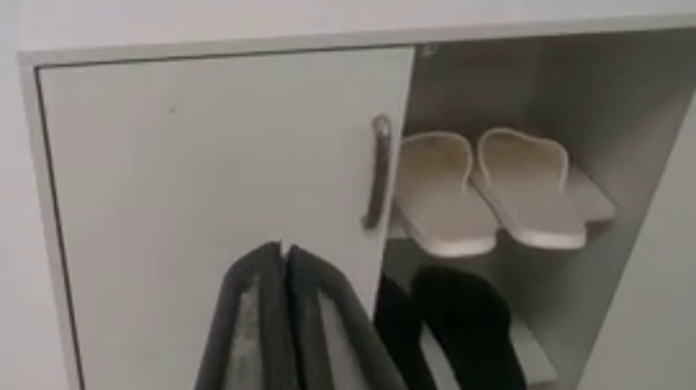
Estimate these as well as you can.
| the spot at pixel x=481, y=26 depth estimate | 55.8 cm. |
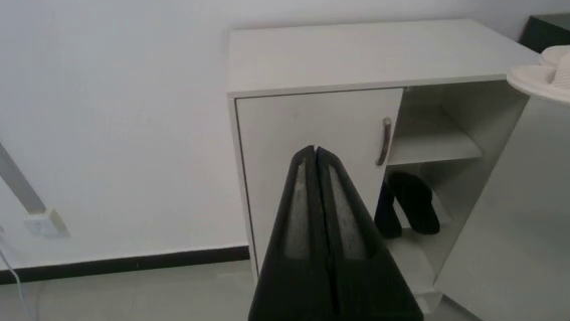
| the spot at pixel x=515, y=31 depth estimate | 72.2 cm. |
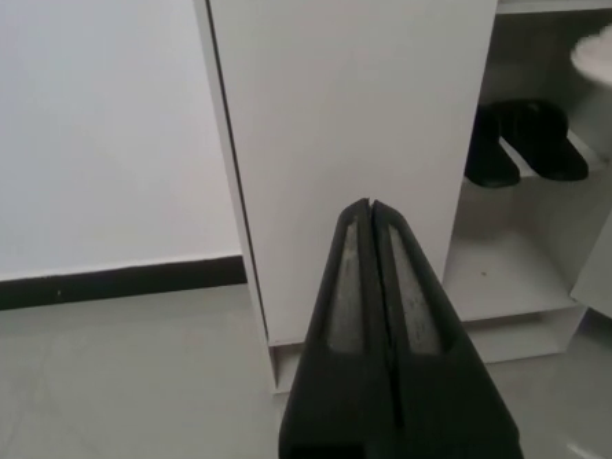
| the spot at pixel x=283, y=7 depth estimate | 33.9 cm. |
